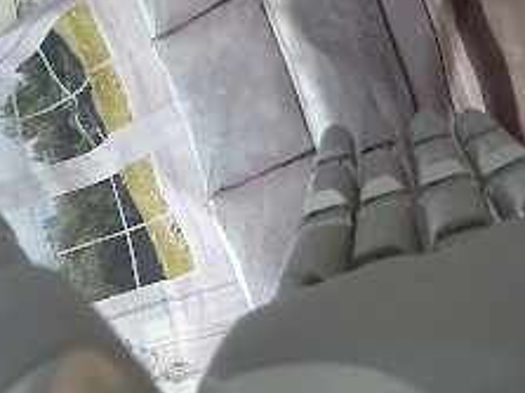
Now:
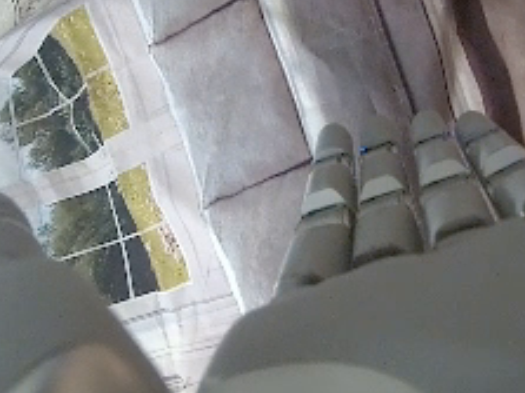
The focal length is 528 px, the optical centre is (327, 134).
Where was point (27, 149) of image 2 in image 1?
[30, 143]
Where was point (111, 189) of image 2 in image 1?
[116, 181]
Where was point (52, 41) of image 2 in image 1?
[55, 36]
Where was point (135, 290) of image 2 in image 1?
[141, 280]
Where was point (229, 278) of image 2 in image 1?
[234, 267]
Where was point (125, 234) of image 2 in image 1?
[132, 225]
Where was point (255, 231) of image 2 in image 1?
[259, 220]
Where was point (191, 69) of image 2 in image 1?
[194, 62]
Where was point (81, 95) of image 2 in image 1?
[84, 89]
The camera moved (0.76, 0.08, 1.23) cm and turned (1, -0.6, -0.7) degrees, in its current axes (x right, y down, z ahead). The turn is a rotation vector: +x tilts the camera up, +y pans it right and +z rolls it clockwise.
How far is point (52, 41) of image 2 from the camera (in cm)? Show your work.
In image 1: (55, 36)
Lens distortion: small, but non-square pixels can throw off triangulation
Estimated depth ≈ 66.3 cm
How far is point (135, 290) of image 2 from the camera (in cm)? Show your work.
In image 1: (141, 280)
Lens distortion: small, but non-square pixels can throw off triangulation
Estimated depth ≈ 68.7 cm
